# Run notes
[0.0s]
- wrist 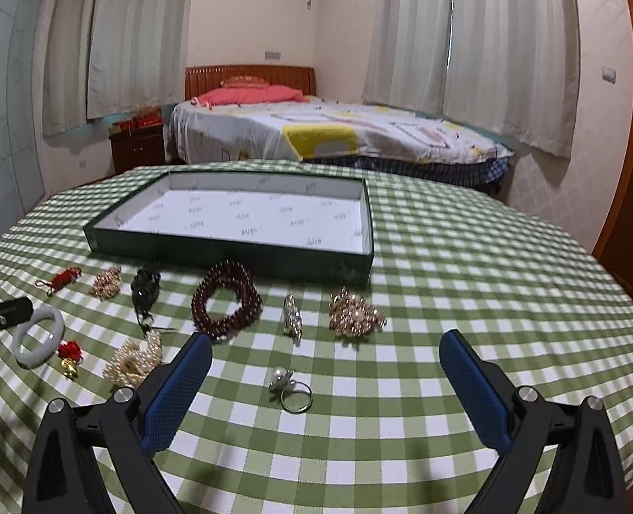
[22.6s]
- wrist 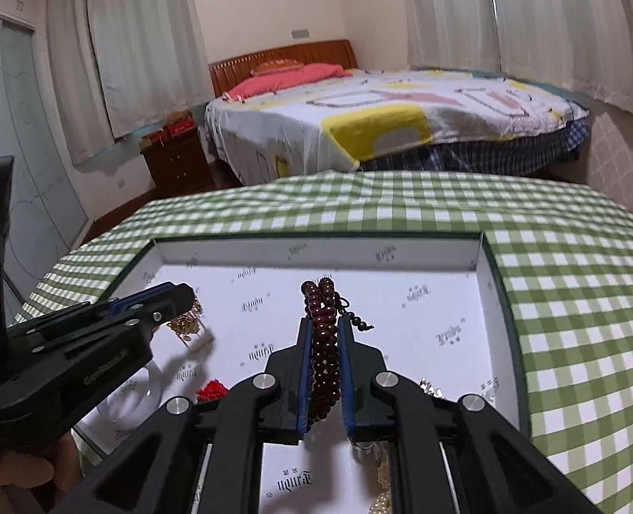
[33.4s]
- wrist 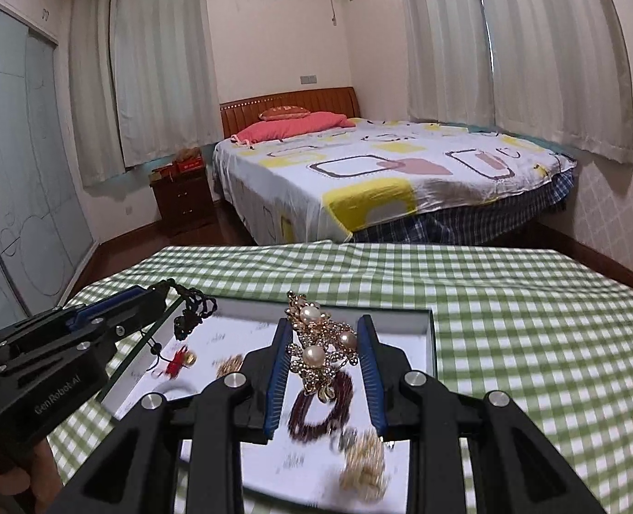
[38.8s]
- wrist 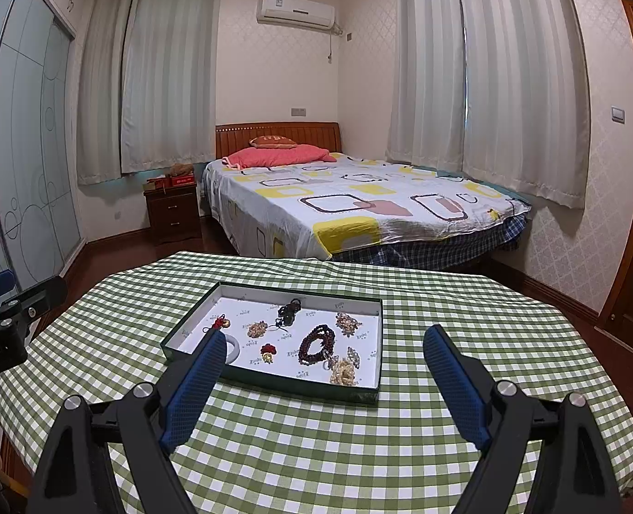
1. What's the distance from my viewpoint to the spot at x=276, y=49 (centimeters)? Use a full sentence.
From where the picture was taken, the spot at x=276, y=49 is about 234.5 centimeters away.
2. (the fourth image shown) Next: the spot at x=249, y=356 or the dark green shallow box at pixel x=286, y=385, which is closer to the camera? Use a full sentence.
Measured from the camera, the closer of the spot at x=249, y=356 and the dark green shallow box at pixel x=286, y=385 is the dark green shallow box at pixel x=286, y=385.
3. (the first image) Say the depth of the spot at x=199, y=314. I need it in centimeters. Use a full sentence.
From where the picture was taken, the spot at x=199, y=314 is about 19.7 centimeters away.
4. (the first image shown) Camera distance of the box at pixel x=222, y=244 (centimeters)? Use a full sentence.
Measured from the camera, the box at pixel x=222, y=244 is 23.6 centimeters away.
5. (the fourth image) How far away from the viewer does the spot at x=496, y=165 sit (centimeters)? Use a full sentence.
The range from the camera to the spot at x=496, y=165 is 144.4 centimeters.
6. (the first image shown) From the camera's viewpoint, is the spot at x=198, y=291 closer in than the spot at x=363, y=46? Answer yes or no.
Yes
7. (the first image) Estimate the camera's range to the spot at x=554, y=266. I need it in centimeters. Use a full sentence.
As far as I can tell, the spot at x=554, y=266 is 29.9 centimeters from the camera.
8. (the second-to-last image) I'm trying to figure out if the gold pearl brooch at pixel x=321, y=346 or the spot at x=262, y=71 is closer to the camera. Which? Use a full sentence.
Depth-wise, of the gold pearl brooch at pixel x=321, y=346 and the spot at x=262, y=71, the nearer is the gold pearl brooch at pixel x=321, y=346.
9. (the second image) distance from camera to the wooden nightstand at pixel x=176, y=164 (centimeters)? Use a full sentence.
From the lens, the wooden nightstand at pixel x=176, y=164 is about 186.1 centimeters away.
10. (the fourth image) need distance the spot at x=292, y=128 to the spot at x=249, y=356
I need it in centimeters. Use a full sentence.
In the real scene, the spot at x=292, y=128 and the spot at x=249, y=356 are separated by 277.3 centimeters, point to point.
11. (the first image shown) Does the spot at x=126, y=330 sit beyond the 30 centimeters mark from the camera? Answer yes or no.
No
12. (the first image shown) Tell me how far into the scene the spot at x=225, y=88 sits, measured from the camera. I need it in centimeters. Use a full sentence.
From where the picture was taken, the spot at x=225, y=88 is about 203.8 centimeters away.
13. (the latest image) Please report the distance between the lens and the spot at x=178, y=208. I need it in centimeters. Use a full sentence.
The z-distance from the camera to the spot at x=178, y=208 is 215.5 centimeters.
